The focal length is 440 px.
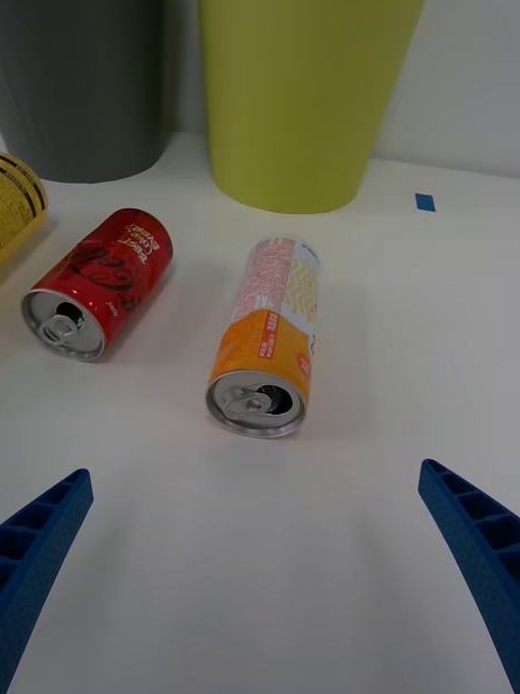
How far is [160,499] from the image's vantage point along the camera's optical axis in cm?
21.4

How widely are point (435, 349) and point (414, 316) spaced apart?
3.5cm

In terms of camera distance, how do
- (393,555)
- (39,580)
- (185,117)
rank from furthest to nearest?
(185,117)
(393,555)
(39,580)

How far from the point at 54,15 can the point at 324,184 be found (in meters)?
0.246

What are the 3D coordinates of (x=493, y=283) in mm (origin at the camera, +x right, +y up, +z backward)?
(196, 54, -371)

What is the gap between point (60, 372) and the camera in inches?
10.37

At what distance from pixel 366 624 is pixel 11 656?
143mm

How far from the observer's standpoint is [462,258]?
39.4 centimetres

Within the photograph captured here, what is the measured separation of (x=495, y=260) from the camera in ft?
1.304

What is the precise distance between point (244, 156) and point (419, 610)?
14.18 inches

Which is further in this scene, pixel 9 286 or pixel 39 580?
pixel 9 286

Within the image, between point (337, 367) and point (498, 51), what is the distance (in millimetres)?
403

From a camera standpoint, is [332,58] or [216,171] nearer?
[332,58]

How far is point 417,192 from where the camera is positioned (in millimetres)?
484

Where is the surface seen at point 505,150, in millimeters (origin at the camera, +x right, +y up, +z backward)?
(290, 232, -519)

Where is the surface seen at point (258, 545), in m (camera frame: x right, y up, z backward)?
(-0.001, -0.092, -0.202)

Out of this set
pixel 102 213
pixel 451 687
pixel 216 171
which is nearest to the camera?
pixel 451 687

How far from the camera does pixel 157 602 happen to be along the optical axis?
0.182 m

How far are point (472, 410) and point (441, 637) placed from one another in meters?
0.132

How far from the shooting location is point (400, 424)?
259 millimetres

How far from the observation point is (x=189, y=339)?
11.53 inches

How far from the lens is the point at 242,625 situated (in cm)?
17.9

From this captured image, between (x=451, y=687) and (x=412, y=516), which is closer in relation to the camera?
(x=451, y=687)
